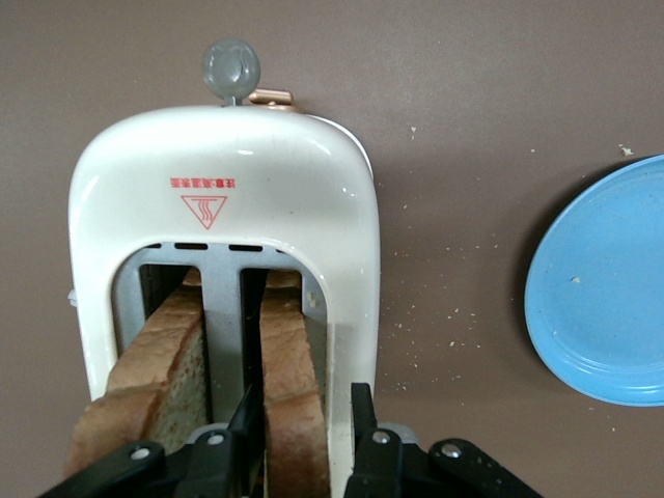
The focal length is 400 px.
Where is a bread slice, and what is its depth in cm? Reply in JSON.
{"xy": [296, 451], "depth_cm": 11.4}
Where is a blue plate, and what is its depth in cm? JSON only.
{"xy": [596, 275], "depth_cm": 30.9}
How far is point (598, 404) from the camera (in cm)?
34.9
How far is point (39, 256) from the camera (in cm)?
33.6
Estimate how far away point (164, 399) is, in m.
0.132
